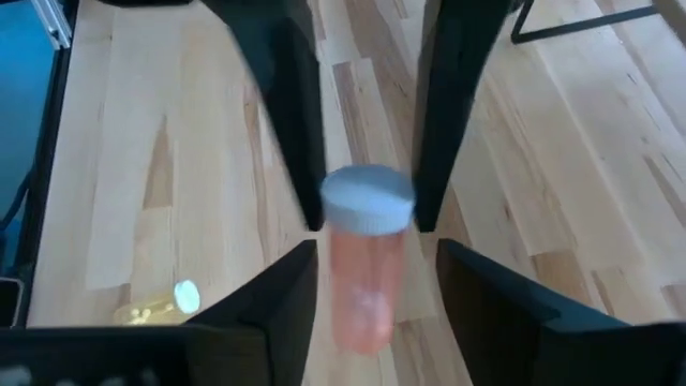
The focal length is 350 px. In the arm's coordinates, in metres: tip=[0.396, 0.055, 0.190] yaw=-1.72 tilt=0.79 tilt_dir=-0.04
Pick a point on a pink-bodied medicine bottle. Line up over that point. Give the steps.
Pink-bodied medicine bottle: at (368, 193)
Spot straight below the gripper: (383, 252)
Error right in the image ≈ -0.004 m
Error up in the image ≈ 0.012 m
Image right, in the arm's axes = (cos(yaw), sin(yaw)) = (cos(-1.72), sin(-1.72)) = (-0.149, -0.989)
Image up, in the arm's axes = (-sin(yaw), cos(yaw)) = (0.989, -0.149)
Move = error right · image right + error up · image up = -0.004 · (-0.149, -0.989) + 0.012 · (0.989, -0.149) = (0.012, 0.002) m
Goal = tip + move = (0.396, 0.055) + (0.012, 0.002) = (0.408, 0.057) m
Length of the move = √(0.012² + 0.002²) = 0.012 m
Lined up to begin with (within 0.02 m)? 0.012 < 0.02, so yes
